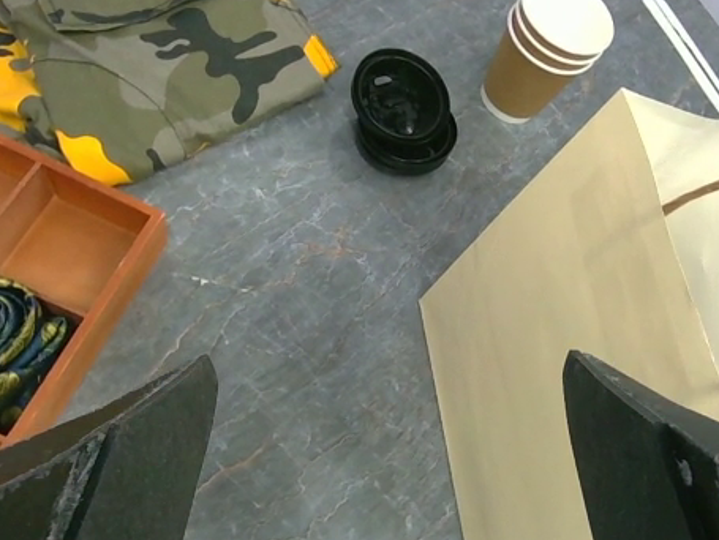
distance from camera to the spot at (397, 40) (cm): 62.9
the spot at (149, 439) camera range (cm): 11.1
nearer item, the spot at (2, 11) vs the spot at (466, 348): spot at (466, 348)
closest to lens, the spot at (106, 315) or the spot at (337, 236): spot at (106, 315)
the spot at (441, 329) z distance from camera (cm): 47.2
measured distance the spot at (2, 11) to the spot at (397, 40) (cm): 34.3
